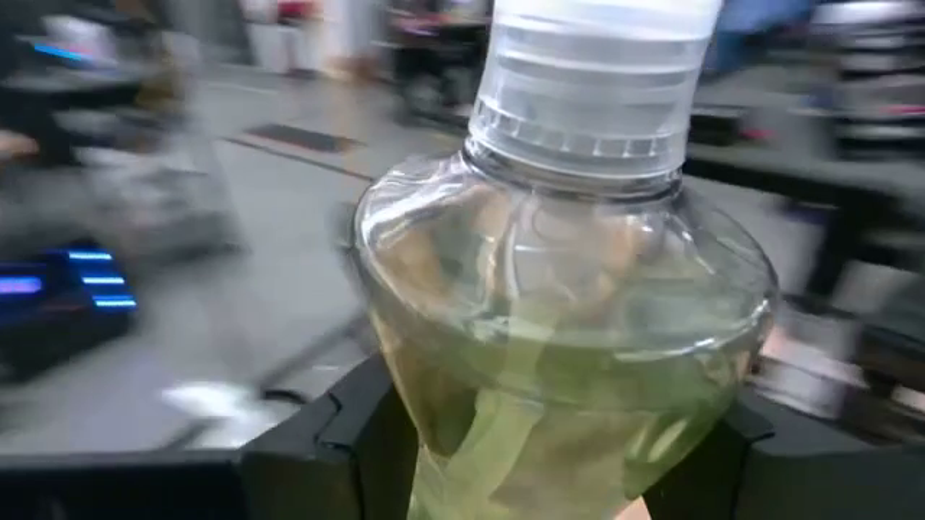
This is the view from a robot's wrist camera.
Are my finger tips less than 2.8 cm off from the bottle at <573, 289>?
No.

